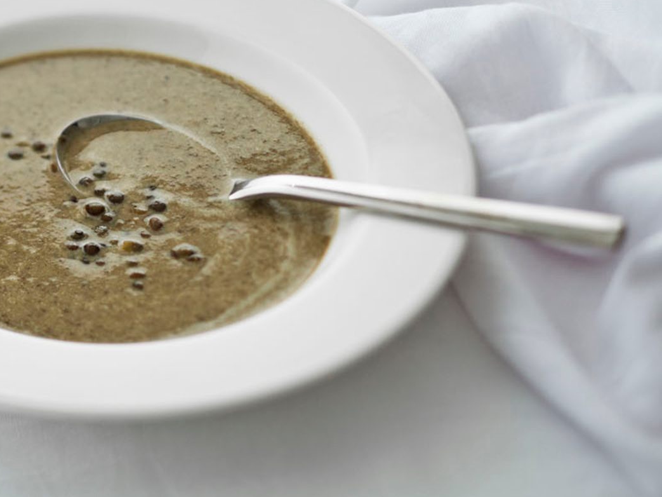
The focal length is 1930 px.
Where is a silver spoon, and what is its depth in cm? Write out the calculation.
Location: (393, 199)
Edge pixels: (58, 138), (622, 235)
Apparent span = sqrt((622 - 58)**2 + (235 - 138)**2) = 572 px
Actual span ~ 18.5 cm
Distance from the camera = focal length * actual span / apparent span = 1930 * 18.5 / 572 = 62.4 cm
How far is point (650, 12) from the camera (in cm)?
69.4
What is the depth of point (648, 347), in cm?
60.4
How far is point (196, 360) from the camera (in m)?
0.604
